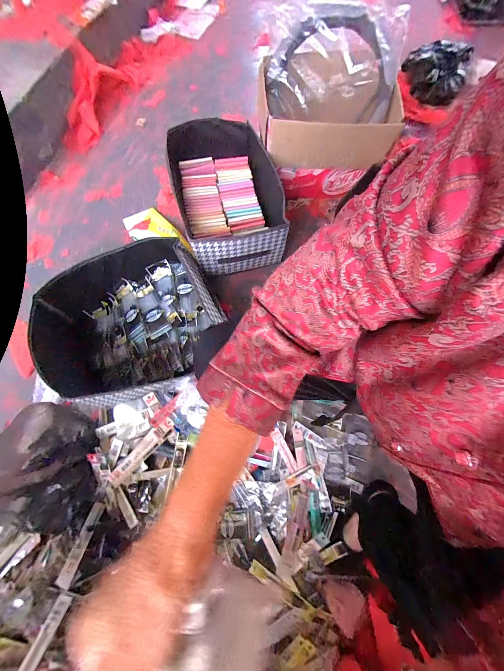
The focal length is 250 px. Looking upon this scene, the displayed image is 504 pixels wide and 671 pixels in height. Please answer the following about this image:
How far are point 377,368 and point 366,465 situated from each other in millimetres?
543

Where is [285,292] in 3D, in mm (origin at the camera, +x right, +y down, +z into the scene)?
(28, -37, 212)

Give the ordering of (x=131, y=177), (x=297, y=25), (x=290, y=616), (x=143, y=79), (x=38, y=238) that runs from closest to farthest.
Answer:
(x=290, y=616), (x=297, y=25), (x=38, y=238), (x=131, y=177), (x=143, y=79)

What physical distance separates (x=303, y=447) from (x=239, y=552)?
290mm

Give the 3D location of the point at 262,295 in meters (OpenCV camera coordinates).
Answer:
(0.010, -0.036, 0.224)

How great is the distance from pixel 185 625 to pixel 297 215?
99.9cm

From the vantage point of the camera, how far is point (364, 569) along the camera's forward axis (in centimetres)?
56.1

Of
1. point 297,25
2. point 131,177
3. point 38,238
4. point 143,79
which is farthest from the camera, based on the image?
point 143,79

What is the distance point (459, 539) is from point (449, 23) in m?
2.29

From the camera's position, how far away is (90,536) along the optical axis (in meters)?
0.55

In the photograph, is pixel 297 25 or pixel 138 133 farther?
pixel 138 133

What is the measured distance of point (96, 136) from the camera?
980 mm

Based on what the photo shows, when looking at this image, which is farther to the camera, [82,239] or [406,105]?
[406,105]

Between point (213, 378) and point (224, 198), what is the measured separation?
785 millimetres

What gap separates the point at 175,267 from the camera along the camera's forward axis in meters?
0.74

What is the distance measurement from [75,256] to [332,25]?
3.468 feet

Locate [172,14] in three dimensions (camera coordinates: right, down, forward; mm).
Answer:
(-408, -1655, 1274)

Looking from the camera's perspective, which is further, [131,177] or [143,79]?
[143,79]

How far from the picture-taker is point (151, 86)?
1.11m

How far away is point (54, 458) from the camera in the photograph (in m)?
0.59

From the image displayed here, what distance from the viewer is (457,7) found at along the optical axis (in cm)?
127.8

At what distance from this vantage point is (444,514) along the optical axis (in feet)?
0.94

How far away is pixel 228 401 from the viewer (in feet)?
0.63
